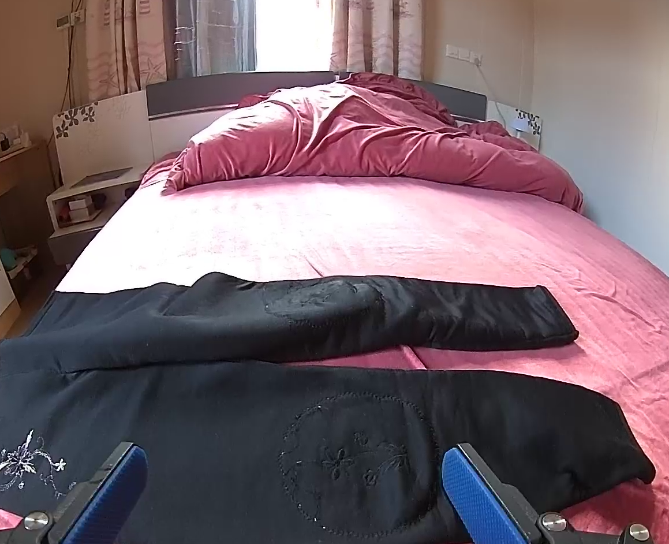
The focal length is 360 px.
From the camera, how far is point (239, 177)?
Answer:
1033 mm
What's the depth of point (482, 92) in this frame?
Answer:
1910 mm
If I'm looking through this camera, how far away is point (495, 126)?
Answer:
1661 mm
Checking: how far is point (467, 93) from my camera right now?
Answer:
1800 mm
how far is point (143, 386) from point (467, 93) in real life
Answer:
2145 mm
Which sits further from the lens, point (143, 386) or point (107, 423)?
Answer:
point (143, 386)
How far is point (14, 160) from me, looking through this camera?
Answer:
1187 mm
